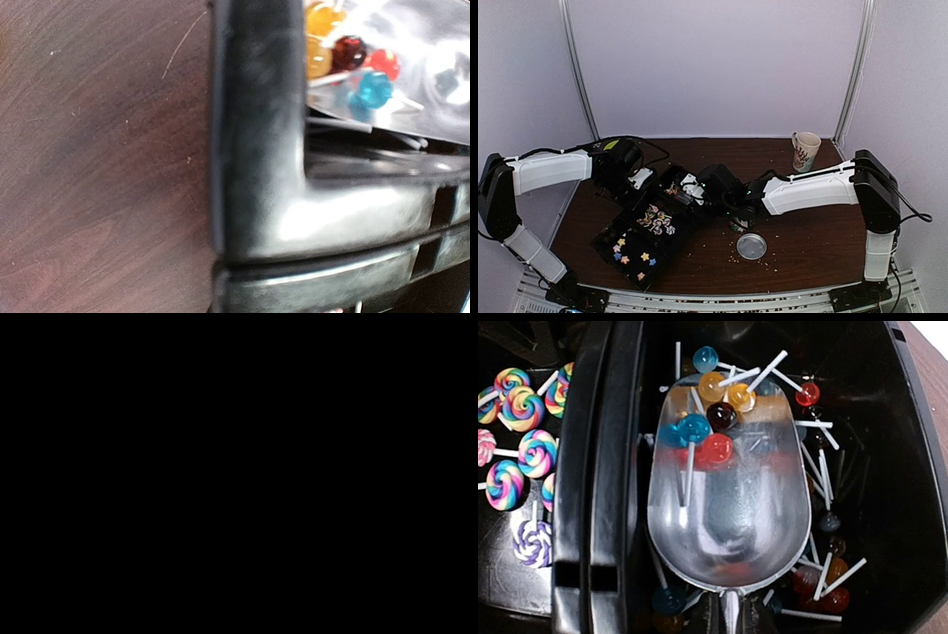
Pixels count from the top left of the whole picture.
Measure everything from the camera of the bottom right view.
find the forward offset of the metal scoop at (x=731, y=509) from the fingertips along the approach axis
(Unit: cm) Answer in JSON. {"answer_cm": 3.1}
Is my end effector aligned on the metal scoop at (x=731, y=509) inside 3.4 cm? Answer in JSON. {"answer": true}
